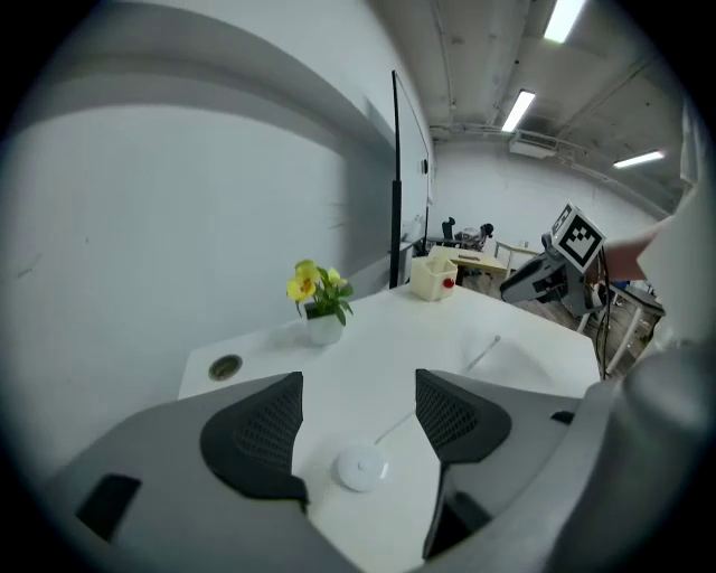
So how far away from us is the surface at (x=472, y=347) in this picture? Roughly is fine. -> 29 cm
Tell me the distance from the viewpoint to the surface at (x=463, y=188). Roughly is fine. -> 338 cm
Which is further into the scene, the surface at (x=217, y=200) or the surface at (x=467, y=179)? -> the surface at (x=467, y=179)
If I'm looking through this camera, how far away is the surface at (x=225, y=318)? Roughly is fine. -> 43 cm
